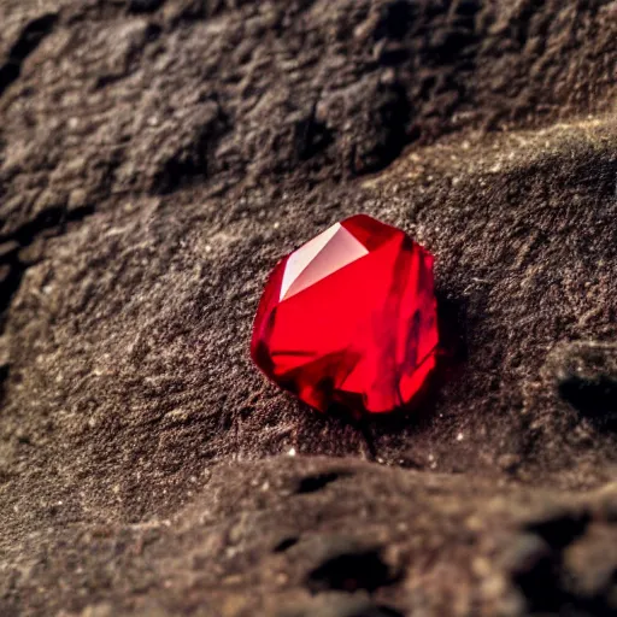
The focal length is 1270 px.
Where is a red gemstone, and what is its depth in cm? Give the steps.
Pixel: (350, 318)
Opposite edges: (299, 395), (405, 234)
Apparent span = sqrt((405 - 299)^2 + (395 - 234)^2) = 193 px
Real span: about 1.4 cm
Depth = focal length * real span / apparent span = 1270 * 1.4 / 193 = 9.2 cm
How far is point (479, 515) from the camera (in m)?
0.08
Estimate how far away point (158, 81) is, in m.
0.12
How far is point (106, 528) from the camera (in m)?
0.10
